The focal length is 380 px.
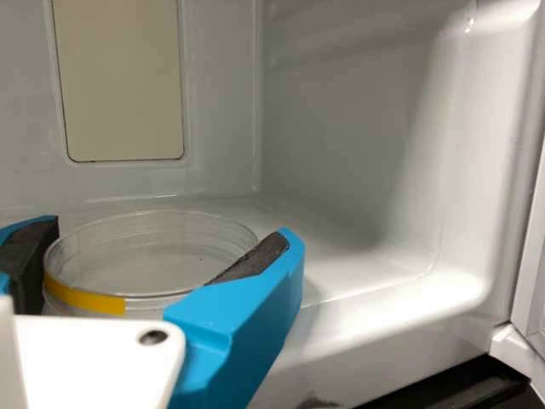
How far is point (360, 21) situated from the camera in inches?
9.93

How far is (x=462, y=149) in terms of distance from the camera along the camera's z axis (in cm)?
19.6

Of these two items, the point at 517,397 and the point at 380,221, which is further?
the point at 380,221

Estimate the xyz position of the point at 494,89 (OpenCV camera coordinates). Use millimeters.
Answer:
(102, -52, 177)

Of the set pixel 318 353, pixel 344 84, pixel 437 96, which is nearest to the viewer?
pixel 318 353

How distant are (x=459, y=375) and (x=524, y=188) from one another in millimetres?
97

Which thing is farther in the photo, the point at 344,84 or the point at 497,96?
the point at 344,84

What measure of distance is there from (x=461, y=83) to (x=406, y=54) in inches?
1.66

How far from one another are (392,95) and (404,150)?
1.37 inches

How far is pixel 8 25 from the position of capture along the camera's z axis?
29.1cm

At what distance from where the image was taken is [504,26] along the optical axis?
16.9 centimetres

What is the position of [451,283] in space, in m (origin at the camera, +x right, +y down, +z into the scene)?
(0.095, 0.042, 0.204)

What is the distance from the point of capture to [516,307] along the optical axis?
0.619 ft

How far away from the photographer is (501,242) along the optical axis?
186mm

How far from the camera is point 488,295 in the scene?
19.4 cm

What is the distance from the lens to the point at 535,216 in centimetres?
17.4

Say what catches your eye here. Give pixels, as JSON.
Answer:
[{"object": "clear petri dish", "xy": [163, 282]}]

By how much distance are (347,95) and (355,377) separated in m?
0.189
